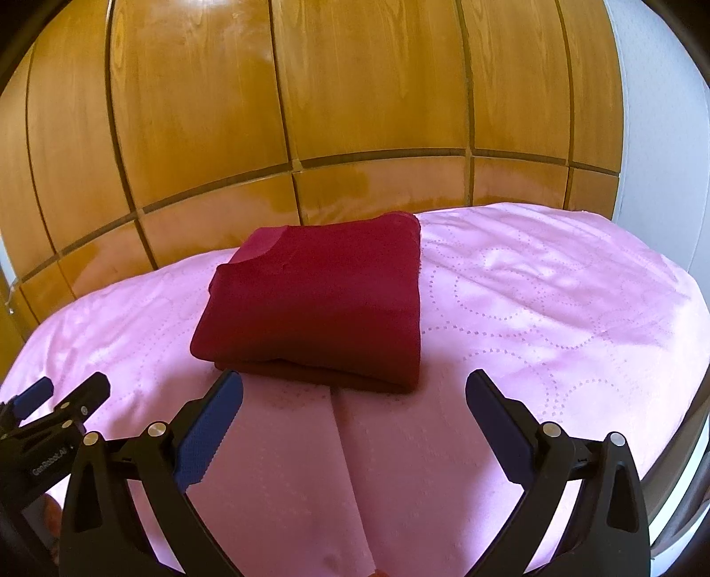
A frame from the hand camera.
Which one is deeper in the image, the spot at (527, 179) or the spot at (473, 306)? The spot at (527, 179)
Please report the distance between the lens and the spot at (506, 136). Approx. 500mm
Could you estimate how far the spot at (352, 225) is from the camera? Approx. 382mm
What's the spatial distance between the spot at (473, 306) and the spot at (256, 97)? Approx. 503mm
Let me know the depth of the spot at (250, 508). Approx. 137mm
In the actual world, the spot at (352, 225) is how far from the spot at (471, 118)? Approx. 396mm
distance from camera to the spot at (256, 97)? Approx. 385mm
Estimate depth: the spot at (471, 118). Approx. 468mm
